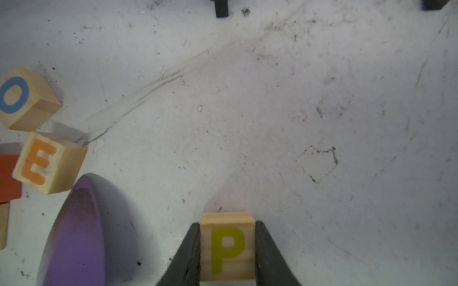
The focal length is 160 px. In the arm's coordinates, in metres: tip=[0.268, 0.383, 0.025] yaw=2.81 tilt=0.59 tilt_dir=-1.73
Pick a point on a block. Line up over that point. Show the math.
Block: pixel (226, 228)
Where the gripper would land: (227, 232)
Error right in the image ≈ 0.001 m
Error up in the image ≈ 0.004 m
Image right, in the arm's axes = (cos(yaw), sin(yaw)) = (cos(2.81), sin(2.81)) = (-0.946, 0.326)
Image up, in the arm's axes = (-sin(yaw), cos(yaw)) = (-0.326, -0.946)
Move = error right * image right + error up * image up = 0.001 * (-0.946, 0.326) + 0.004 * (-0.326, -0.946) = (-0.002, -0.003) m
Goal = tip + move = (0.268, 0.383) + (-0.002, -0.003) = (0.266, 0.380) m
Distance to move = sqrt((-0.002)^2 + (-0.003)^2) = 0.004 m
Lined up already (within 0.02 m)? 0.004 < 0.02, so yes
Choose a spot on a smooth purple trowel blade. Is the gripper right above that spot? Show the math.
Smooth purple trowel blade: pixel (72, 265)
Where the gripper would land: (227, 232)
Error right in the image ≈ -0.077 m
Error up in the image ≈ -0.012 m
Image right, in the arm's axes = (cos(yaw), sin(yaw)) = (cos(2.81), sin(2.81)) = (-0.946, 0.326)
Image up, in the arm's axes = (-sin(yaw), cos(yaw)) = (-0.326, -0.946)
Move = error right * image right + error up * image up = -0.077 * (-0.946, 0.326) + (-0.012) * (-0.326, -0.946) = (0.077, -0.014) m
Goal = tip + move = (0.268, 0.383) + (0.077, -0.014) = (0.345, 0.369) m
Distance to move = sqrt(0.077^2 + (-0.014)^2) = 0.078 m
Lined up (within 0.02 m)? 0.078 >= 0.02, so no
